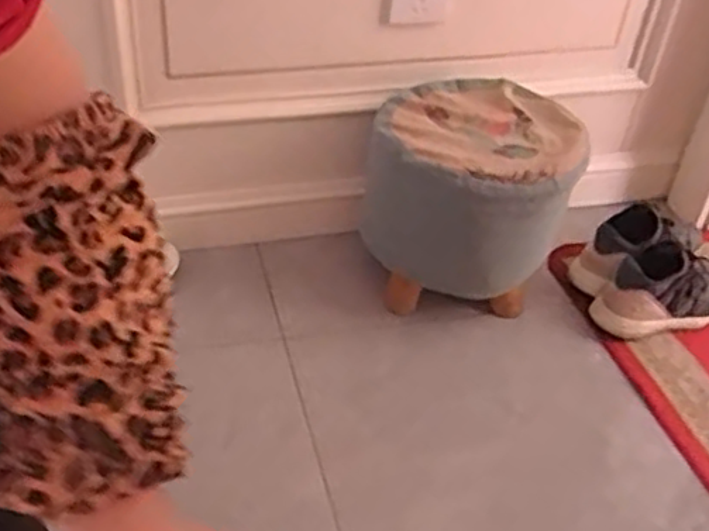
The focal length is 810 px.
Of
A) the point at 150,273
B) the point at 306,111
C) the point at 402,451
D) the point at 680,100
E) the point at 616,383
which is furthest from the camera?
the point at 680,100

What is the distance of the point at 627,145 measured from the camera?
1.56 m

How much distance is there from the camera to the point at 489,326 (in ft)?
3.96

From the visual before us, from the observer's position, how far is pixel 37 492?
13.76 inches

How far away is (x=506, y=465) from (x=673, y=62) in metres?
0.86

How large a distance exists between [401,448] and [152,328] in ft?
2.17

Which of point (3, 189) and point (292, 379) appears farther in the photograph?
point (292, 379)

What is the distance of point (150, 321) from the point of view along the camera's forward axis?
412 mm

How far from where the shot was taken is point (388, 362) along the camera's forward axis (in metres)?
1.14

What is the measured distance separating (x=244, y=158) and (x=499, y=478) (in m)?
0.62

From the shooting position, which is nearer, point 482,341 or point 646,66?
point 482,341

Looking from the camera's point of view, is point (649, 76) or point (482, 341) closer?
point (482, 341)

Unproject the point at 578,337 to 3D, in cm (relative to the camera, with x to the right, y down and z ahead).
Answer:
(32.3, 10.5, 120.0)

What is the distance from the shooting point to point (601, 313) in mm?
1220

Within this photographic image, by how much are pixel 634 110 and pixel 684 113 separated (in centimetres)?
9.2

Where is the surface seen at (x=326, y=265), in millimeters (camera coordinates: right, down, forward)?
(-46, 0, 1309)

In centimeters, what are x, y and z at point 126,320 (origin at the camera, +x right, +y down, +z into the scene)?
(-10.9, 2.6, 37.8)

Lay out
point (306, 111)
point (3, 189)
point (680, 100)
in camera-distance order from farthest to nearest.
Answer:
1. point (680, 100)
2. point (306, 111)
3. point (3, 189)

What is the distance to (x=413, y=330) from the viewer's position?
119.2 cm

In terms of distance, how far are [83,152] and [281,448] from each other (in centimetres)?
72.4

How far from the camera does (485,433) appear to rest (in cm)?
103.5

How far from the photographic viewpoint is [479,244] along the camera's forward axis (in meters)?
1.08

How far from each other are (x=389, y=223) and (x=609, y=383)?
369 millimetres
